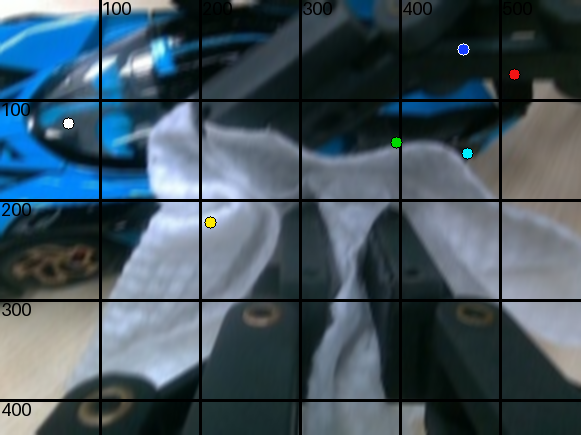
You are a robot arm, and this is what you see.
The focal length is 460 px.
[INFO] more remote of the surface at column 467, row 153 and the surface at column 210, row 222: the surface at column 467, row 153
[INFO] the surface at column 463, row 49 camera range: 6.3 centimeters
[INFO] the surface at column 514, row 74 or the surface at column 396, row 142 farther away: the surface at column 396, row 142
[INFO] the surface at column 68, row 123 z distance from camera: 9.9 centimeters
